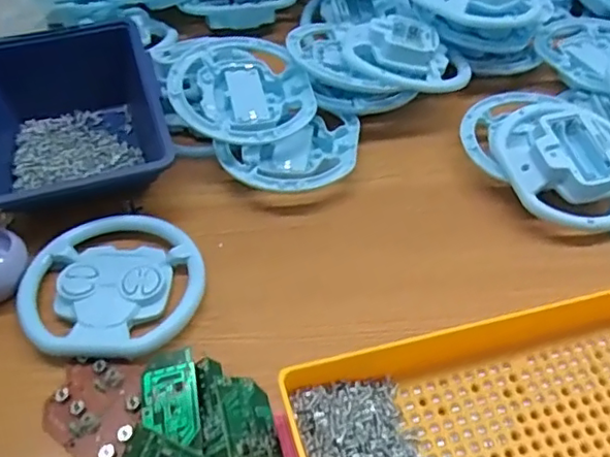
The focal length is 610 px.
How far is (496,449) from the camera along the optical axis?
28.5 centimetres

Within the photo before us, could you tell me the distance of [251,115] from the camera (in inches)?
16.83

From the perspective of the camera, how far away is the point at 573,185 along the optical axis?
0.393 m

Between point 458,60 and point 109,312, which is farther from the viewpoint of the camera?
point 458,60

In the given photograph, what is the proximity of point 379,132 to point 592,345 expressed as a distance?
222 mm

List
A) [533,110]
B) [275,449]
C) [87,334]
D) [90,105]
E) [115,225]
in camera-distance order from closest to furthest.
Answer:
[275,449] < [87,334] < [115,225] < [533,110] < [90,105]

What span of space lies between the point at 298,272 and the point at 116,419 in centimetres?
13.8

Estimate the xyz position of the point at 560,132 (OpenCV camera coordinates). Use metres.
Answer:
(0.171, -0.064, 0.408)

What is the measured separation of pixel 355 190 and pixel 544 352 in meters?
0.172

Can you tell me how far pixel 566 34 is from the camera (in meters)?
0.537

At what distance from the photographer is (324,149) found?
0.446 m

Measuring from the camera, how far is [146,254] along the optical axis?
380mm

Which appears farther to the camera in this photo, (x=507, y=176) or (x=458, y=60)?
(x=458, y=60)

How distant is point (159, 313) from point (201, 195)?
0.102 m

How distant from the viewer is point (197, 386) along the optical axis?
12.40 inches

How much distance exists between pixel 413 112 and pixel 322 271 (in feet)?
0.532

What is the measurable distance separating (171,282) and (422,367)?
155 millimetres

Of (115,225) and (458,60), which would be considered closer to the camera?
(115,225)

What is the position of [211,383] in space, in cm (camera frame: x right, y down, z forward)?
(-4.8, 7.9, 31.1)

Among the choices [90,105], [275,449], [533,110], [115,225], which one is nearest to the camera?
[275,449]

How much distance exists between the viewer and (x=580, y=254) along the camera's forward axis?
0.387 metres

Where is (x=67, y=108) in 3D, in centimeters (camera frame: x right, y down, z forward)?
(-18.2, -9.2, 46.9)

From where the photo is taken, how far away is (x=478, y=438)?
28.9 centimetres
